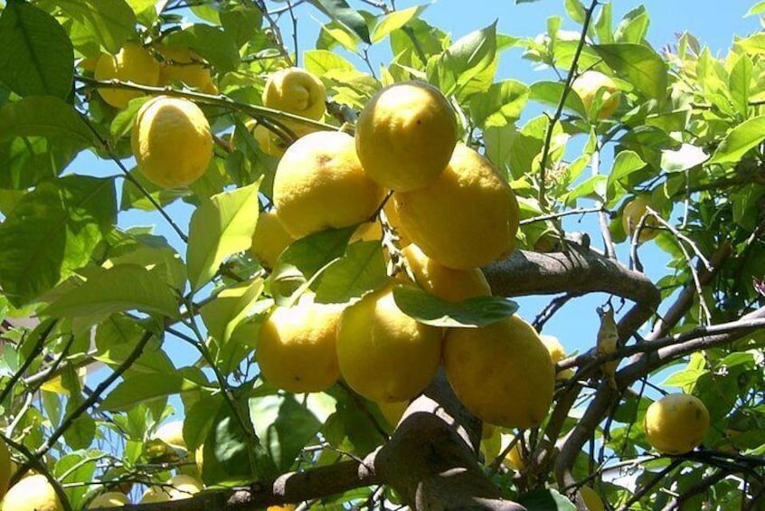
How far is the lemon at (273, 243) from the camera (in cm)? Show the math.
Endpoints: (278, 217), (252, 255)
Real size ~ 3.5 cm
Apparent size = sqrt((278 - 252)**2 + (255 - 217)**2) = 46 px
Focal length ~ 2070 px
Distance from the camera = focal length * real size / apparent size = 2070 * 3.5 / 46 = 157.5 cm
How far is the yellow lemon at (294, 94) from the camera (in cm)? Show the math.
Endpoints: (265, 83), (326, 99)
Real size ~ 5.3 cm
Apparent size = sqrt((326 - 265)**2 + (99 - 83)**2) = 63 px
Distance from the camera = focal length * real size / apparent size = 2070 * 5.3 / 63 = 174.1 cm
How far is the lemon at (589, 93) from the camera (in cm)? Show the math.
Endpoints: (583, 72), (612, 114)
Real size ~ 5.4 cm
Apparent size = sqrt((612 - 583)**2 + (114 - 72)**2) = 51 px
Distance from the camera = focal length * real size / apparent size = 2070 * 5.4 / 51 = 219.2 cm
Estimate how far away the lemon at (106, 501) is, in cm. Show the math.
Endpoints: (88, 505), (129, 501)
Real size ~ 3.6 cm
Apparent size = sqrt((129 - 88)**2 + (505 - 501)**2) = 41 px
Distance from the camera = focal length * real size / apparent size = 2070 * 3.6 / 41 = 181.8 cm
